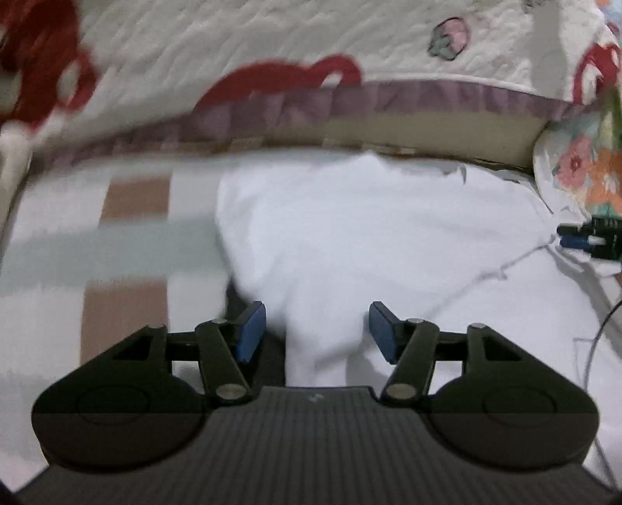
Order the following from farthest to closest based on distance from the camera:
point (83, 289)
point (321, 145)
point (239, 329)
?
point (321, 145), point (83, 289), point (239, 329)

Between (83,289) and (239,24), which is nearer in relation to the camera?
(83,289)

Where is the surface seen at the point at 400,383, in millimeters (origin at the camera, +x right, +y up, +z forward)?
(22, -34, 66)

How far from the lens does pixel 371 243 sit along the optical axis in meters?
0.250

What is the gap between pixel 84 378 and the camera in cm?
5.3

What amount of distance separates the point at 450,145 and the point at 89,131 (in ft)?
1.516

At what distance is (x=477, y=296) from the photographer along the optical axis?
0.785ft

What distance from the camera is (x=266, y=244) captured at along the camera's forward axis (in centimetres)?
21.9

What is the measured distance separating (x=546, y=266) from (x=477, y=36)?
320 millimetres

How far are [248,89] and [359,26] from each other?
15.3 centimetres

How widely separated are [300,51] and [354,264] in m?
0.253

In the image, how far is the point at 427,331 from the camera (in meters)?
0.097

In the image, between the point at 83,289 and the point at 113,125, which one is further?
the point at 113,125

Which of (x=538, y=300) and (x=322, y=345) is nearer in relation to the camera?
(x=322, y=345)

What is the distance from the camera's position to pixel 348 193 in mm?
290

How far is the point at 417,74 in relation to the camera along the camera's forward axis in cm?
29.3

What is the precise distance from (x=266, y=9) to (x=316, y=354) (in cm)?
33.2

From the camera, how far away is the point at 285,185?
0.901 feet

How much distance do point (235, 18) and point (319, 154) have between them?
0.645 feet

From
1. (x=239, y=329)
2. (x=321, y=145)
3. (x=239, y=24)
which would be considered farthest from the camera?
(x=321, y=145)

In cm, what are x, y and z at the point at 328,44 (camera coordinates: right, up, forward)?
(1.7, 23.7, 27.6)

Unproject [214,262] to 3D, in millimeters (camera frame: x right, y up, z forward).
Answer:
(-72, -10, 199)

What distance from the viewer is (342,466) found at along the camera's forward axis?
0.041 m
